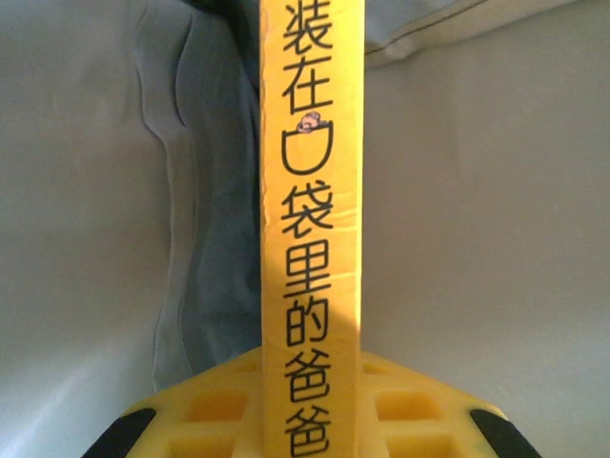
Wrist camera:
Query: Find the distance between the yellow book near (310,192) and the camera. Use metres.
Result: Its depth is about 0.056 metres.
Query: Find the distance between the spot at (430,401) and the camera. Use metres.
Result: Its depth is about 0.068 metres.
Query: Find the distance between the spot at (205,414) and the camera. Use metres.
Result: Its depth is about 0.069 metres.
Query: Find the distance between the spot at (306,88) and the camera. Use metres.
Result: Its depth is about 0.056 metres.
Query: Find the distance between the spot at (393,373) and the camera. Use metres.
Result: Its depth is about 0.077 metres.
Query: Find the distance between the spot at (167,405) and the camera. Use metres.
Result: Its depth is about 0.065 metres.
